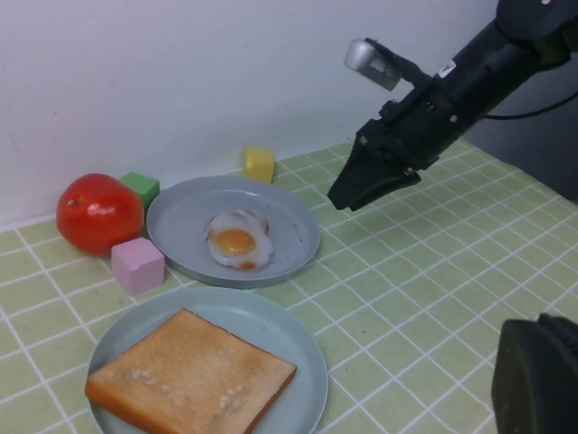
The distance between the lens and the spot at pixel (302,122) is 30.2 inches.
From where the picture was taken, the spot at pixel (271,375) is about 17.5 inches away.
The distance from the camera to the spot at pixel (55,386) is 17.0 inches.
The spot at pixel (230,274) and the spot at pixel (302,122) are 11.6 inches apart.
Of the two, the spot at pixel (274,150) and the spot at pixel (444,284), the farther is the spot at pixel (274,150).
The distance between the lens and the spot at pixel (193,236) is 23.5 inches.
